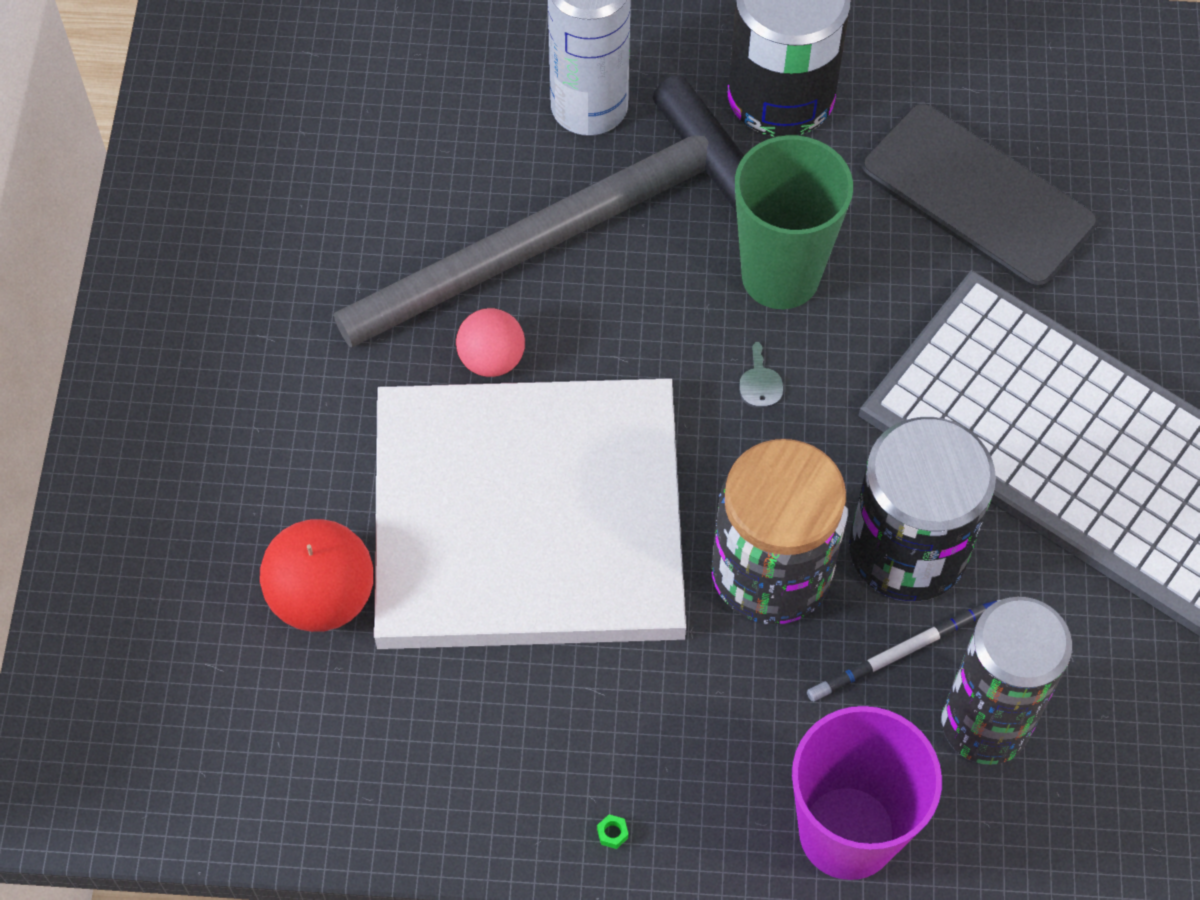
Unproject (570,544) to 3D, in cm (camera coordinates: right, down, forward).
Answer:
(-1.8, 5.8, 134.0)

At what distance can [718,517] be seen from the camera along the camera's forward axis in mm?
1278

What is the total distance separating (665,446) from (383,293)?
211 millimetres

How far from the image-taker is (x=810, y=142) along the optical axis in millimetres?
1371

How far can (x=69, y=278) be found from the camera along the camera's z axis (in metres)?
1.746

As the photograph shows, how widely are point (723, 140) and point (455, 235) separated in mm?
190

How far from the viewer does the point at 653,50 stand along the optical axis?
1.536 m

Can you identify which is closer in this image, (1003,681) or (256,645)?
(1003,681)

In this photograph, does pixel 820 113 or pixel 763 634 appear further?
pixel 820 113

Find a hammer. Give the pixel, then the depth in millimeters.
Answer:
[560,217], 1443 millimeters

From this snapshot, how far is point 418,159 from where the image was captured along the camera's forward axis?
1.494 m

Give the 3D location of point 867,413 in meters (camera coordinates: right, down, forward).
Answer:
(0.170, -0.023, 1.391)

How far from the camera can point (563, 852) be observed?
1.272m

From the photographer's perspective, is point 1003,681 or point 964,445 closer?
point 1003,681

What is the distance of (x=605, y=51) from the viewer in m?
1.419

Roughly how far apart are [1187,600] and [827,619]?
0.714 feet

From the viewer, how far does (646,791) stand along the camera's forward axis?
128.9 cm

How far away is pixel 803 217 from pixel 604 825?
42.3 cm
